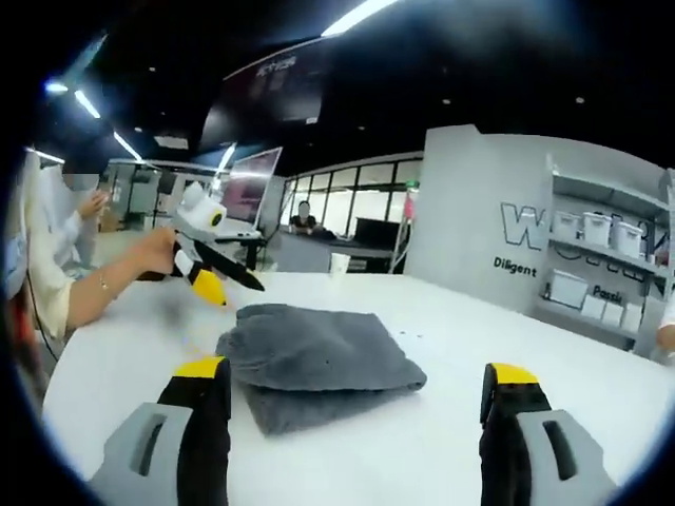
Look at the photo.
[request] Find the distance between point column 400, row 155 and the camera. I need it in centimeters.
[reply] approximately 369.2 cm
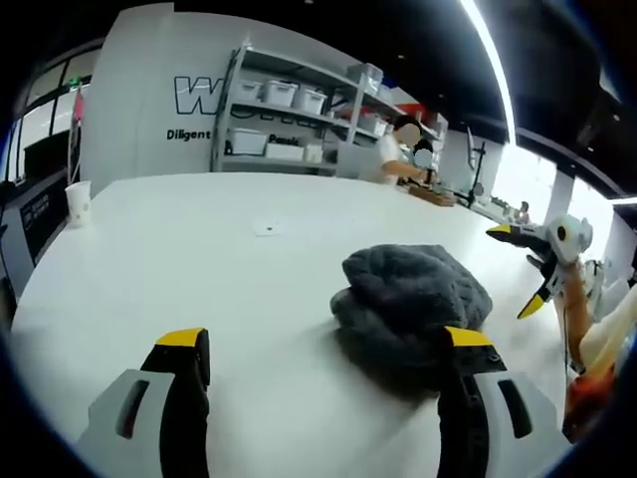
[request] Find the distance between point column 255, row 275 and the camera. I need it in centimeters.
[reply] approximately 25.3 cm
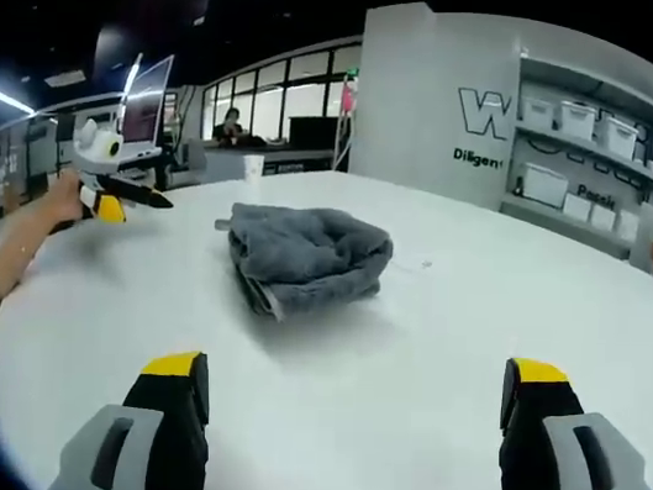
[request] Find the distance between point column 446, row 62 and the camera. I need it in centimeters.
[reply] approximately 195.4 cm
